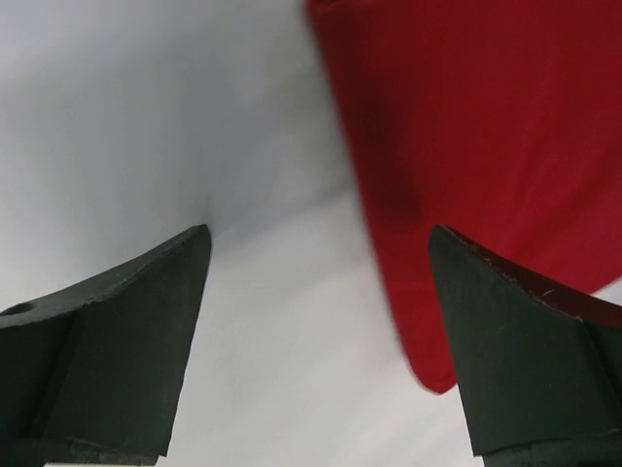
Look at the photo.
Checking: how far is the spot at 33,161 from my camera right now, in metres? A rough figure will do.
0.12 metres from the camera.
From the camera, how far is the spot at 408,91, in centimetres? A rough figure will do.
Close to 16 centimetres.
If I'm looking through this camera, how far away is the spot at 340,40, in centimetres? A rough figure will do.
It's 14 centimetres away.
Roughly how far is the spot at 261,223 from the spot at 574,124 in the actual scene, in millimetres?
About 172 millimetres, straight-line.
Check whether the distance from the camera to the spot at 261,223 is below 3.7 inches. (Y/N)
N
